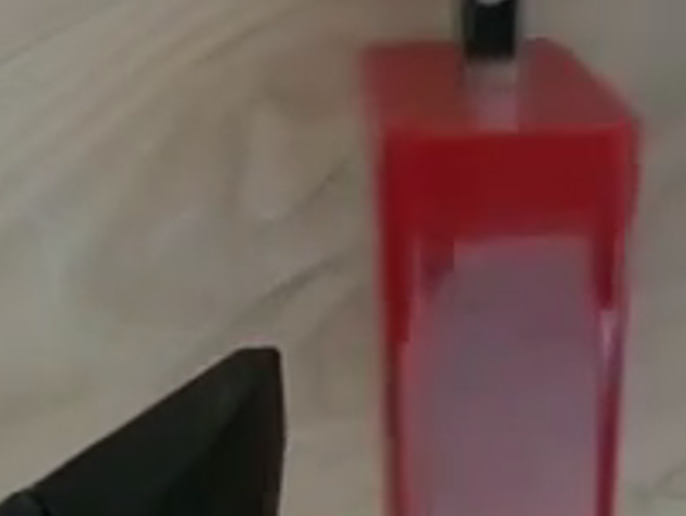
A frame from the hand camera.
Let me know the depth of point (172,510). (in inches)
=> I'd estimate 3 in.
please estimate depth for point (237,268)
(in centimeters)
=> That's 16 cm.
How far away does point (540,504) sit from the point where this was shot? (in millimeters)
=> 120 mm.
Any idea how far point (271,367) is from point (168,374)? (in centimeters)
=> About 6 cm apart.
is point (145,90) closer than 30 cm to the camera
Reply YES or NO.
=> YES
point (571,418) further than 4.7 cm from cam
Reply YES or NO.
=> YES
